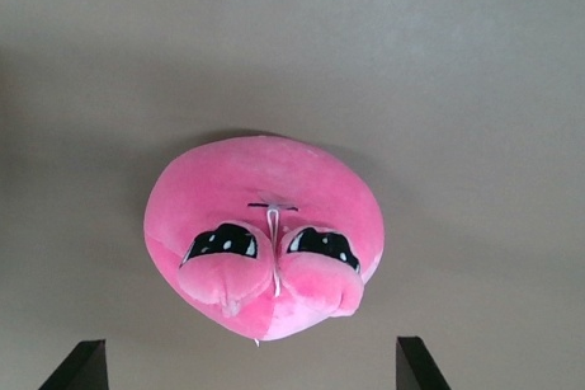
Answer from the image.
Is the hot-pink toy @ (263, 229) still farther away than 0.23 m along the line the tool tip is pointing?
no
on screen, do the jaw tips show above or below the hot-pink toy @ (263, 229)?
below
